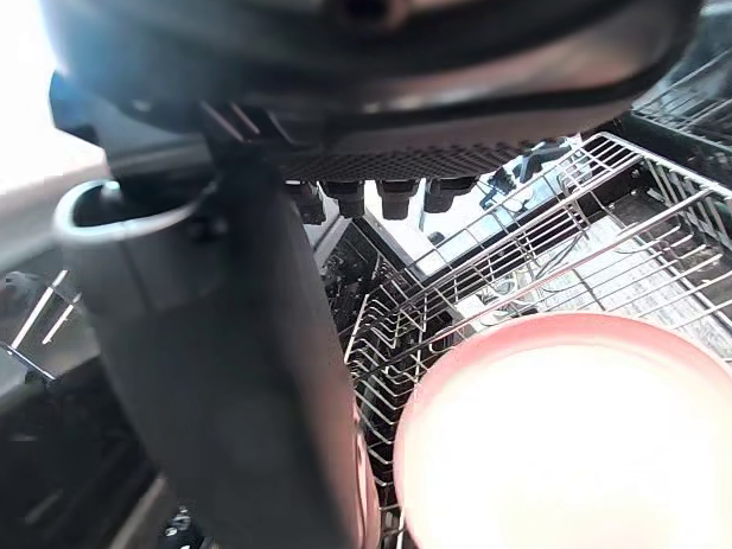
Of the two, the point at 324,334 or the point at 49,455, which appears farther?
the point at 49,455

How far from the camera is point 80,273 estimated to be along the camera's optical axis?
46mm

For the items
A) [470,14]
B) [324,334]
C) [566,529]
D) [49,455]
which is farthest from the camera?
[566,529]

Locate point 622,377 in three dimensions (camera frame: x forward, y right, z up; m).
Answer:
(0.223, 0.163, -0.066)

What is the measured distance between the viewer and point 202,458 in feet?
0.200

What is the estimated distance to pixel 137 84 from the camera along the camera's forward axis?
0.045 metres

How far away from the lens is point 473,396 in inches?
9.94

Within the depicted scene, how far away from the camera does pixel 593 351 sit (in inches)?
9.20

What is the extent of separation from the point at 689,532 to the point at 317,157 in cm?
26.4

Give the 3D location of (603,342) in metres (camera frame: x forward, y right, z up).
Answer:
(0.232, 0.156, -0.045)

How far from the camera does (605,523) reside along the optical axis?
0.639ft

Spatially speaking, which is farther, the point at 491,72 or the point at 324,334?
the point at 324,334

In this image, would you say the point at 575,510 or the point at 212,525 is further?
the point at 575,510

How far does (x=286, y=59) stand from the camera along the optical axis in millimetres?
43

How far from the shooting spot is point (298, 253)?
0.060 m

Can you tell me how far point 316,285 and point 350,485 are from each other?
4.7 cm

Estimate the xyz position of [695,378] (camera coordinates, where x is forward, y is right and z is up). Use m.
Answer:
(0.205, 0.195, -0.062)

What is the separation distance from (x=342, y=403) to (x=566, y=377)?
0.215 m

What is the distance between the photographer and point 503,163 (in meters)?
0.072

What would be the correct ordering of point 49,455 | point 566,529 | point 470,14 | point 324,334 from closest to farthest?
1. point 470,14
2. point 324,334
3. point 49,455
4. point 566,529

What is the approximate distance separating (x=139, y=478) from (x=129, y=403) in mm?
143

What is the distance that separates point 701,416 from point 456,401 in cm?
14.0

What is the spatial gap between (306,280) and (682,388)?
0.839 ft
